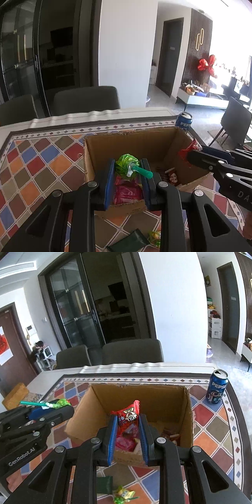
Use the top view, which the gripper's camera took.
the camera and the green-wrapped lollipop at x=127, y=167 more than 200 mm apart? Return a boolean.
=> false
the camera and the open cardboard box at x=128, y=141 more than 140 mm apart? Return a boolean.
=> true
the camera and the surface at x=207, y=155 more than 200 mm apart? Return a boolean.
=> false
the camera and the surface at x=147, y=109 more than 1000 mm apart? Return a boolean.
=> false
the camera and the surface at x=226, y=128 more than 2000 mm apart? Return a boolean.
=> false
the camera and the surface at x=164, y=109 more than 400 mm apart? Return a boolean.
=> true
